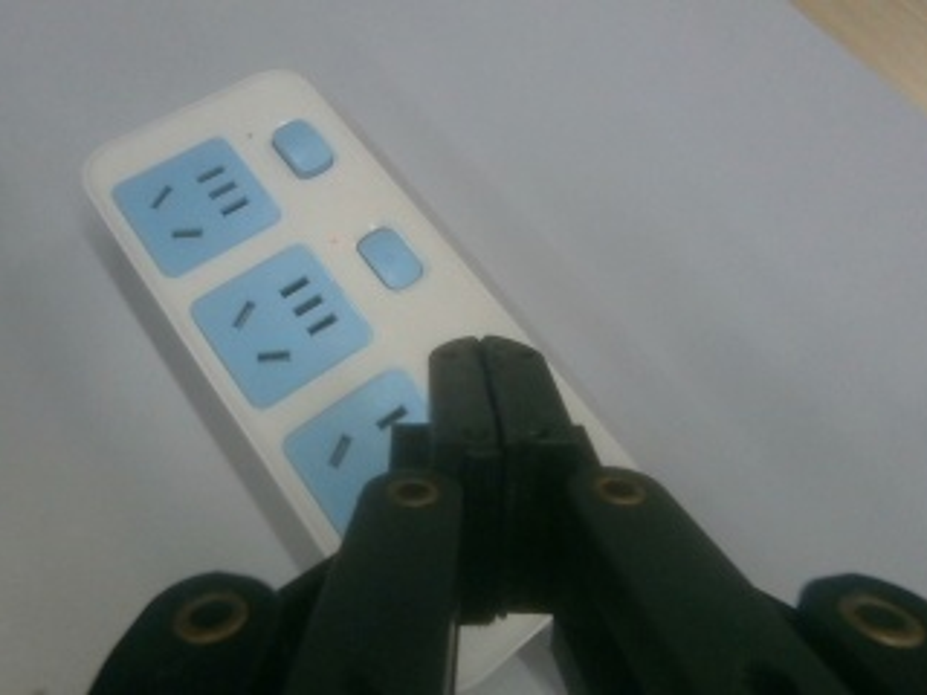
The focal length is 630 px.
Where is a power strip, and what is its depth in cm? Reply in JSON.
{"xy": [311, 285], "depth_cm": 16.0}
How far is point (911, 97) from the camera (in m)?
0.245
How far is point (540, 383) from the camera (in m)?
0.095
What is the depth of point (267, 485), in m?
0.170
